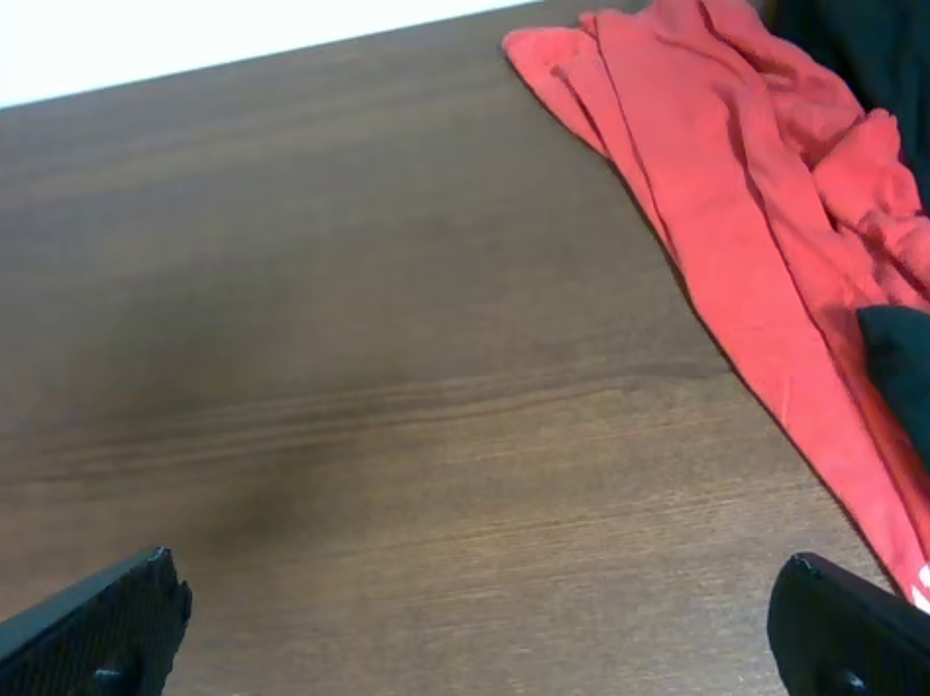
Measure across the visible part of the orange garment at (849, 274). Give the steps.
Real span ≈ 14.7 cm
Opposite edges: (734, 359), (925, 219)
Apparent span = √((925 − 734)² + (359 − 219)²) = 237 px
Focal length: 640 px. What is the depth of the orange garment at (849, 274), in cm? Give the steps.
Distance from the camera = focal length × real span / apparent span = 640 × 14.7 / 237 = 39.7 cm
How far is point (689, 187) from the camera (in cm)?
44.0
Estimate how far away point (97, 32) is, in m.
0.575
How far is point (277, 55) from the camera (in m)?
0.614
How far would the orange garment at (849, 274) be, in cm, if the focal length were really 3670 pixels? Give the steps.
Distance from the camera = focal length × real span / apparent span = 3670 × 14.7 / 237 = 227.6 cm
